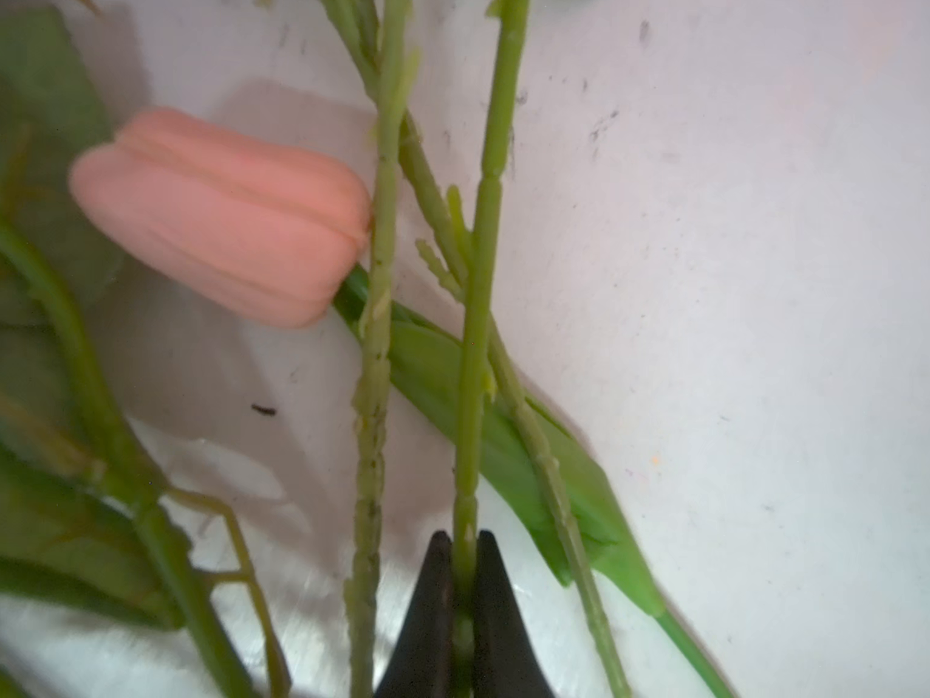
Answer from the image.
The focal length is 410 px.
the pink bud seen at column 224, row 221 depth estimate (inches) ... 2.6
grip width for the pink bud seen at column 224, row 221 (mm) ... 26
